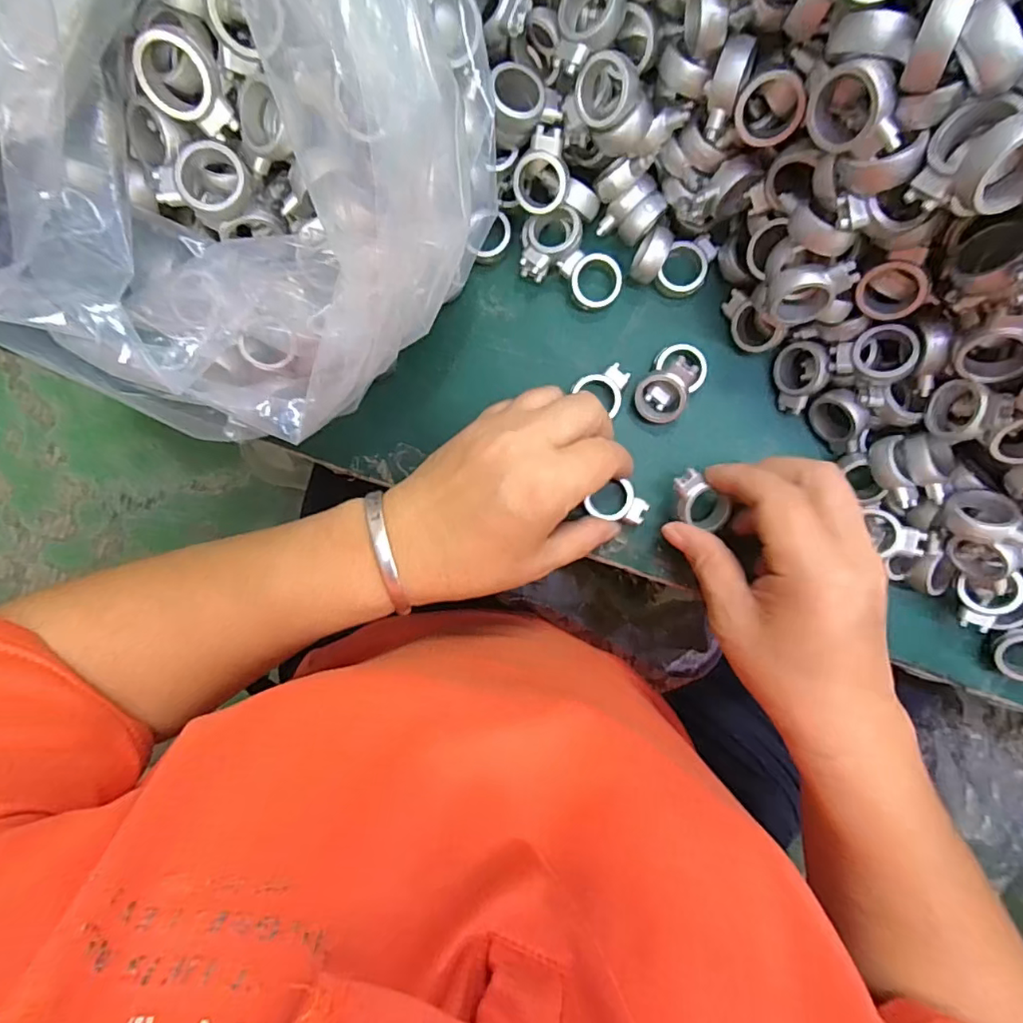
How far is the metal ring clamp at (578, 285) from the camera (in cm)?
28.4
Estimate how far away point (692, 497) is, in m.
0.27
